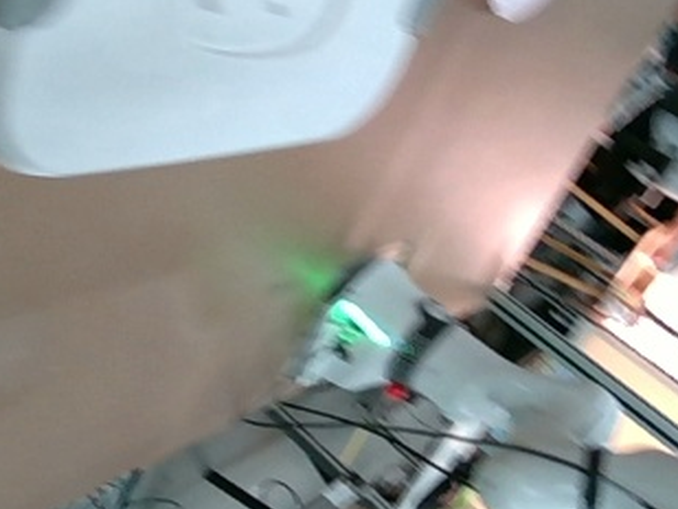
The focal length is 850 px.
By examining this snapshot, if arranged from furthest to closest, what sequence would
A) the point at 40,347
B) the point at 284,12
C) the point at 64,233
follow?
the point at 40,347, the point at 64,233, the point at 284,12

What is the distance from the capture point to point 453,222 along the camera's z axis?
141.2cm

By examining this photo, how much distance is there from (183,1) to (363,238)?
772 mm

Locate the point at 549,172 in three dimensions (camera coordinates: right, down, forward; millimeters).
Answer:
(400, -158, 1658)

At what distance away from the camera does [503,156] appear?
4.576ft

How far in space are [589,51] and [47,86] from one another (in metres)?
1.185

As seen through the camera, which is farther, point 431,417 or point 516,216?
point 516,216

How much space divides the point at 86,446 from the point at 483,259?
3.144ft

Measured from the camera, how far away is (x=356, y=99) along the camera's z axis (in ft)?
1.948

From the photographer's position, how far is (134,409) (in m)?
0.969

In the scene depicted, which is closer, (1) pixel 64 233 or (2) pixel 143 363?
(1) pixel 64 233

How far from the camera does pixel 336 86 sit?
56.4 centimetres

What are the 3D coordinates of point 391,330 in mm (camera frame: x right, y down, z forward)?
(71, 104, 1183)

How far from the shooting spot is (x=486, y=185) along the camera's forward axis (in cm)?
141.2

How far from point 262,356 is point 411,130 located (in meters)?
0.361

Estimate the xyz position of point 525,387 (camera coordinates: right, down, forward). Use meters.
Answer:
(0.245, 0.175, 1.148)

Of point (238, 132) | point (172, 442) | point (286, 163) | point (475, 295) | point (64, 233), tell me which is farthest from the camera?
point (475, 295)

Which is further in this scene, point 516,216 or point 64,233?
point 516,216

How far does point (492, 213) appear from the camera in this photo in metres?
1.543

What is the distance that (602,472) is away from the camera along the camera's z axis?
97.7 cm

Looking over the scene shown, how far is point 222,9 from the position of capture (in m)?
0.432

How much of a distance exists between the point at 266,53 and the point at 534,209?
1.324 metres

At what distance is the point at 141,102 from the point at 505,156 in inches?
41.23
